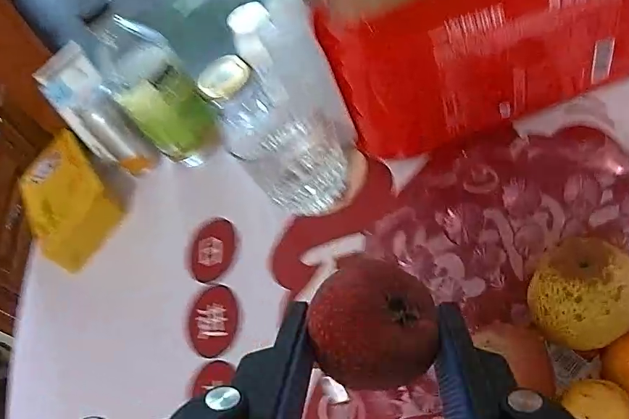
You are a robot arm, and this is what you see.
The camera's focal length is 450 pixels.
1. From the camera's own point of view, is the rough yellow fruit located at (584, 296) toward its left or right?
right
2. If this photo were mirrored horizontally, which would appear on the right, the rough yellow fruit located at (584, 296) or the dark red fruit located at (370, 316)?
the dark red fruit
3. Would the yellow box located at (72, 212) slide through a gap that the dark red fruit located at (370, 316) only barely fits through?
no
